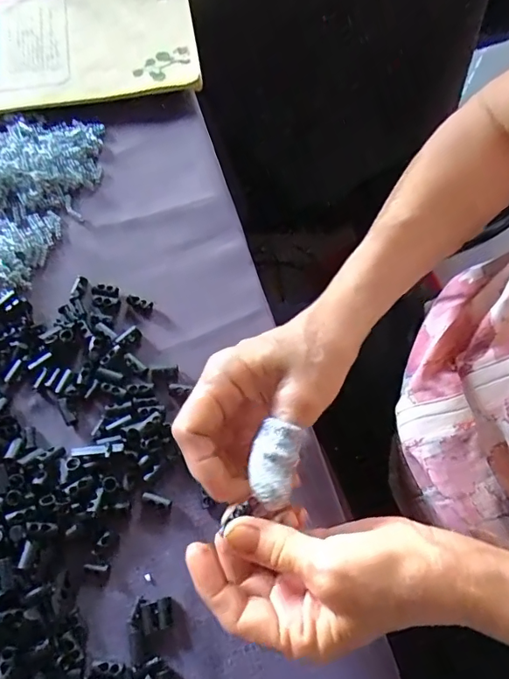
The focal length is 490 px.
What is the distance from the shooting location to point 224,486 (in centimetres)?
24.2

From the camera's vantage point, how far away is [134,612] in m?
0.272

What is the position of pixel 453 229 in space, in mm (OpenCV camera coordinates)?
(133, -71, 344)

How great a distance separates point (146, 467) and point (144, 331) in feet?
0.326

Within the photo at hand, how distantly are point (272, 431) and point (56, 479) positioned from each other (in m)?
0.152

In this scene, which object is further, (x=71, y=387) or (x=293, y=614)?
(x=71, y=387)

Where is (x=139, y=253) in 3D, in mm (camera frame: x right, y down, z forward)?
(-87, -62, 377)

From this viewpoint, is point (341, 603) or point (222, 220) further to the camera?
point (222, 220)

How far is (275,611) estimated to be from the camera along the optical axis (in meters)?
0.219

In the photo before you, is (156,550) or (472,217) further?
(472,217)

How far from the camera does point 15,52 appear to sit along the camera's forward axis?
0.438 m

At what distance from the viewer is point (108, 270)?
1.209 ft

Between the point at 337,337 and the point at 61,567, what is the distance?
0.690ft

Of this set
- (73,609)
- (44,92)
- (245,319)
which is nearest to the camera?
(73,609)

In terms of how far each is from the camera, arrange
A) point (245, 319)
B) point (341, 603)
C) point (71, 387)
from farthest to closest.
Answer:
point (245, 319), point (71, 387), point (341, 603)

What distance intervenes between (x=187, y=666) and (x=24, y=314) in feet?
0.837

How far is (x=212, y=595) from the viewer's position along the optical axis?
0.218 m

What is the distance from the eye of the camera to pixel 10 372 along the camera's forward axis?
33.1 cm

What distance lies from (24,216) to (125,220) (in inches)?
3.04

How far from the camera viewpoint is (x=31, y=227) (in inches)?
15.03

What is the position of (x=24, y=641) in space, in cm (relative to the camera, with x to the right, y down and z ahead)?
(-13.0, 17.1, 25.3)

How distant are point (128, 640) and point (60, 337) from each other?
19.9 centimetres

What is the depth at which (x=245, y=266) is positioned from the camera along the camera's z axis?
0.374m
